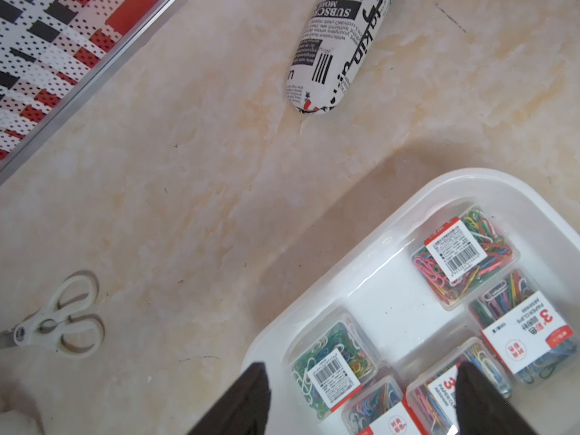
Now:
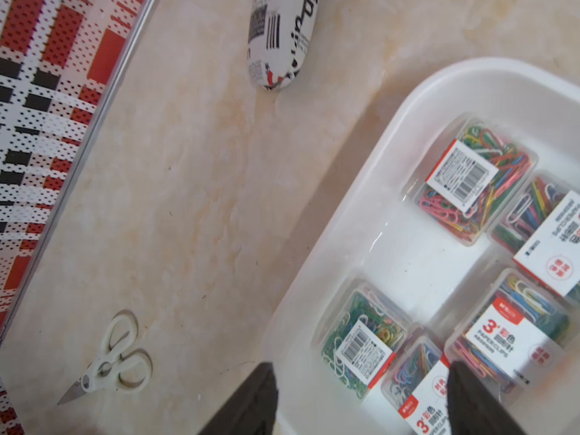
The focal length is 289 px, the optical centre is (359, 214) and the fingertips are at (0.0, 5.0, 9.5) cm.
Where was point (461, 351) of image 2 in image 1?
[419, 397]
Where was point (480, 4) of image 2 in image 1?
[502, 109]
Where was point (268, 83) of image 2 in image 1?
[303, 108]
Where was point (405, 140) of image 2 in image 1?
[419, 208]
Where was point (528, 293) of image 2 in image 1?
[486, 362]
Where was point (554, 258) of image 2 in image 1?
[513, 341]
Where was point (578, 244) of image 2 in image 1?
[534, 335]
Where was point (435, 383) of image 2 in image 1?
[392, 421]
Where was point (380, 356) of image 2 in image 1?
[348, 386]
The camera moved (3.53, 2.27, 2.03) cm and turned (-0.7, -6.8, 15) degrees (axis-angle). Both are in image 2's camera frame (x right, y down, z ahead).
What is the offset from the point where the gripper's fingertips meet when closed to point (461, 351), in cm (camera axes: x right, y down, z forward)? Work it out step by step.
Match in image 1: (419, 397)
Lens distortion: small
With the camera's turn undone = (419, 397) rotated by (0.7, 6.8, -15) degrees = (502, 373)
Shift in x = 502 - 461 = 41 px
Pixels from centre = 502 - 359 = 143 px
Depth = (focal length * move right - pixels from centre * move ahead) / shift = (289 * 3.53 - 143 * 2.03) / 41 = (1020.17 - 290.29) / 41 = 729.88 / 41 = 17.8 cm
Right of the camera ≈ 6.3 cm
Down from the camera ≈ 7.9 cm
Offset = (right, down, depth) - fingertips = (6.3, 7.9, 17.8) - (0.0, 5.0, 9.5) = (6.3, 2.9, 8.3) cm
Between the fingers? no
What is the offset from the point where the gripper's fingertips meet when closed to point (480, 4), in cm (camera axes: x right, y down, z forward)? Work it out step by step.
Match in image 1: (502, 109)
Lens distortion: small, but non-square pixels can throw off triangulation
Depth ≈ 20.6 cm
Right of the camera ≈ 8.7 cm
Down from the camera ≈ -14.0 cm
Offset = (right, down, depth) - fingertips = (8.7, -14.0, 20.6) - (0.0, 5.0, 9.5) = (8.7, -19.0, 11.1) cm
Between the fingers? no
